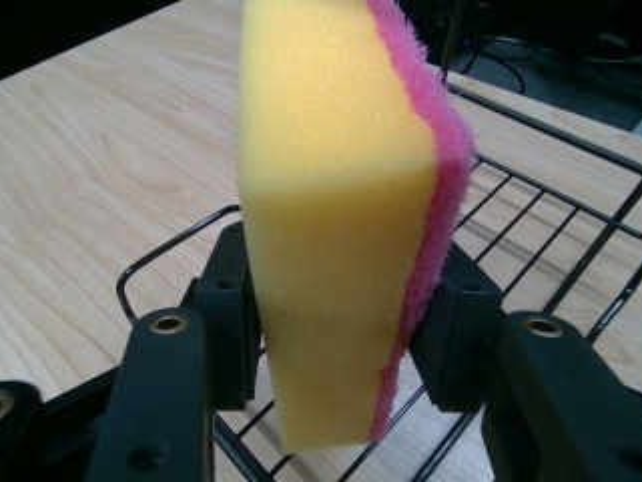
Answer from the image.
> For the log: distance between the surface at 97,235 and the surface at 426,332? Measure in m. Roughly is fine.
0.24 m.
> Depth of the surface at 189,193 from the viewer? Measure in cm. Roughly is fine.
28 cm.
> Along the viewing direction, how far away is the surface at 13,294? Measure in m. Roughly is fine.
0.23 m.
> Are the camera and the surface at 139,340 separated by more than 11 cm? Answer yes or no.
No.
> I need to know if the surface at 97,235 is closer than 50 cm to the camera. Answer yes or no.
Yes.
